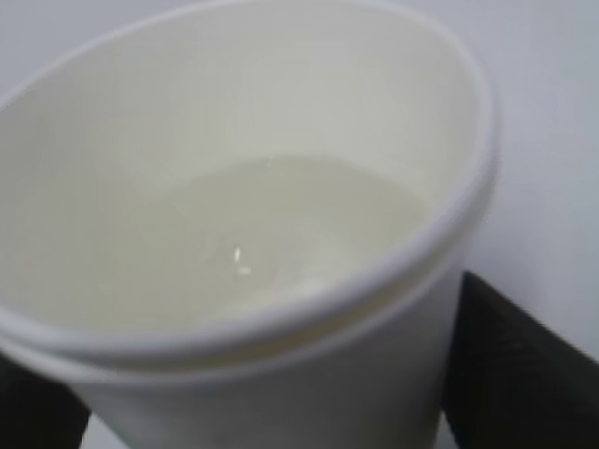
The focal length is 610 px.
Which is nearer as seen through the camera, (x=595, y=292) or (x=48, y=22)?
(x=595, y=292)

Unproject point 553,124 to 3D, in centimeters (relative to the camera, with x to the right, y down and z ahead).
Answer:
(8.5, -3.4, 20.6)

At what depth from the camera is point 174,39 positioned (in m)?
0.111

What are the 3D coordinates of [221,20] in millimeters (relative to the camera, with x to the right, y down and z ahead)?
(-15, -38, 112)

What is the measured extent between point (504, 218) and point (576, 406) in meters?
0.110

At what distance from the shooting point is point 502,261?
16.9 centimetres

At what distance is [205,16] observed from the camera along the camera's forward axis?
11.1cm

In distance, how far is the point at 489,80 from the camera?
0.228 metres

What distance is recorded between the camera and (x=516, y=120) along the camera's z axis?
0.211 meters

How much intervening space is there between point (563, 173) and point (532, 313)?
0.181ft

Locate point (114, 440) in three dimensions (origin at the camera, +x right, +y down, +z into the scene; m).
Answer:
(-0.045, 0.052, 0.150)

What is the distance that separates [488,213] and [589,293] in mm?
36

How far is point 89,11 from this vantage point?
361mm

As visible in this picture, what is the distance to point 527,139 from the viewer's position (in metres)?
0.203

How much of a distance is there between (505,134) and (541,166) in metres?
0.020

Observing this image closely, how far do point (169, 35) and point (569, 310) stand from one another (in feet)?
0.376

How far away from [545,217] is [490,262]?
2.3cm

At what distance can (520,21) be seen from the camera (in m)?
0.259

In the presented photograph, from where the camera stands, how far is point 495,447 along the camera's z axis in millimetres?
95
